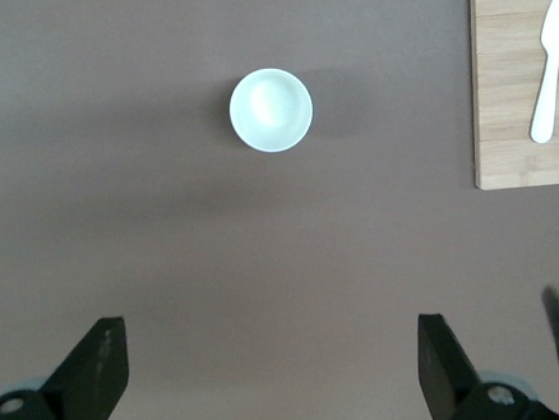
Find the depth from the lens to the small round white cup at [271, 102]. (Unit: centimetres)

~47.0 cm

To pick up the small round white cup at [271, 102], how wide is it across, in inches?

~3.0 in

